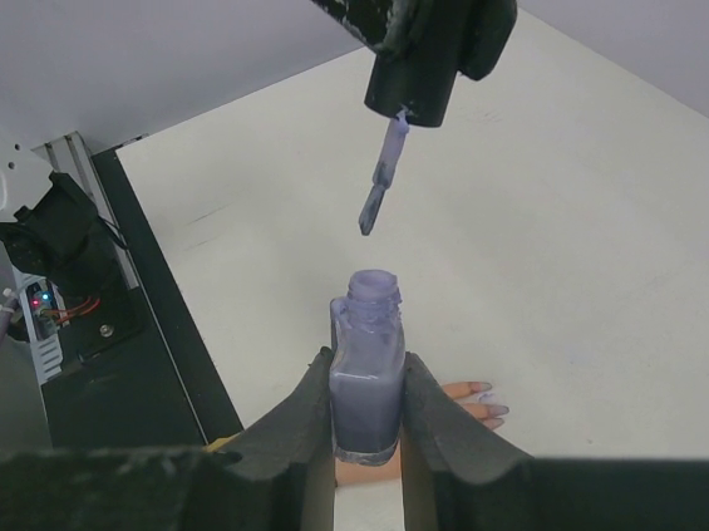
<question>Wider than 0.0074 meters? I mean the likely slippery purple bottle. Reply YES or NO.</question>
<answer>YES</answer>
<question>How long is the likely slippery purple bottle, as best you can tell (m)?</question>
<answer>~0.051 meters</answer>
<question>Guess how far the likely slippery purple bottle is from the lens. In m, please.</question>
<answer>~0.118 meters</answer>
